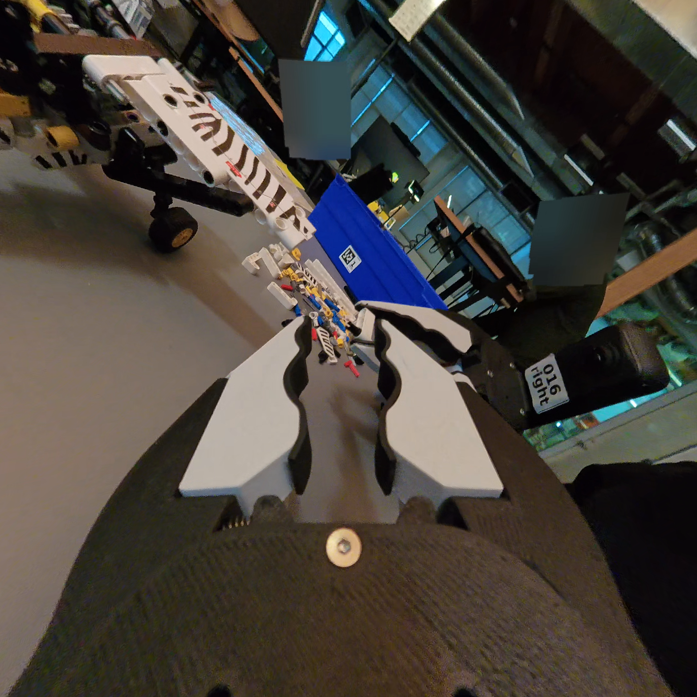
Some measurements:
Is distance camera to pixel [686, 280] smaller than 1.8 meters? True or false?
false
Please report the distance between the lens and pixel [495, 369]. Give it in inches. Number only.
8.9
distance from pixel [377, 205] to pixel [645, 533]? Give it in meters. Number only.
4.476
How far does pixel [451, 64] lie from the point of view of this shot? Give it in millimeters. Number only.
4577
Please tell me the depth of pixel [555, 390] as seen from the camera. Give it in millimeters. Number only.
214
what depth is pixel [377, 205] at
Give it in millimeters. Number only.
4141
